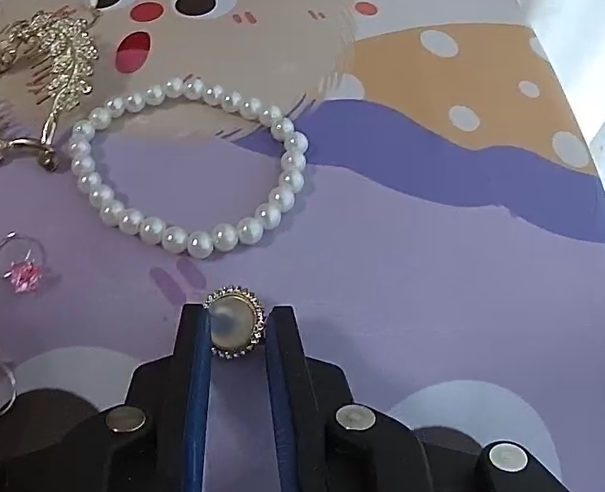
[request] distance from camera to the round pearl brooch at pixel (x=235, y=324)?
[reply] 5.3 inches
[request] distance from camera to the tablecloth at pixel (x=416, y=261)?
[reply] 6.0 inches
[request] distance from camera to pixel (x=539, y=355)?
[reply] 5.6 inches
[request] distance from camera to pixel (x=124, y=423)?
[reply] 2.8 inches
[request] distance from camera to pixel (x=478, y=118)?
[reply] 7.3 inches
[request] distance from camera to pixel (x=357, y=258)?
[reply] 6.0 inches
